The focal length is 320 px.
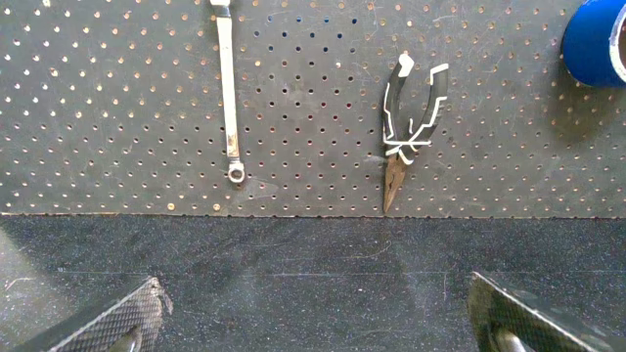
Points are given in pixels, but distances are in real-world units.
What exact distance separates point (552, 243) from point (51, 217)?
0.568 m

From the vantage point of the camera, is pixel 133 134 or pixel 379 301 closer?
pixel 379 301

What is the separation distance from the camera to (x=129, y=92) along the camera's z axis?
12.39 inches

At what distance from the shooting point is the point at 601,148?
1.131 feet

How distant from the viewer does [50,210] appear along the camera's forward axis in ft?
1.209

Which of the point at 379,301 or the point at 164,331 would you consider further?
the point at 379,301

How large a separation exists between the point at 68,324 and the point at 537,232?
0.434 metres

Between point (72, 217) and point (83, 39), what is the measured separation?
0.200 meters

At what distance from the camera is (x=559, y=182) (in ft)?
1.183

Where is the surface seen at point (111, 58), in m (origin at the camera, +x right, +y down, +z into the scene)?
(-0.187, -0.114, 0.301)

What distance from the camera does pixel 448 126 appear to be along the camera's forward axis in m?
0.333

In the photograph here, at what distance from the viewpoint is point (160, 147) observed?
338 mm

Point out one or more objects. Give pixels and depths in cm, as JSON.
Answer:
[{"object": "wrench", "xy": [226, 89], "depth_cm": 31.0}, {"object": "pliers", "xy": [394, 100], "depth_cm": 32.1}]

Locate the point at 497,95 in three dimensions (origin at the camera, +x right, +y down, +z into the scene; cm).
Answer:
(19.5, -8.3, 32.0)

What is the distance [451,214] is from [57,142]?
0.448 meters

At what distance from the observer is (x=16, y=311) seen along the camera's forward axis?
0.260 m

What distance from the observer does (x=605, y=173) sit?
357 millimetres

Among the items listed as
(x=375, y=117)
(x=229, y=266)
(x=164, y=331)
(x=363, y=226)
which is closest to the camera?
(x=164, y=331)
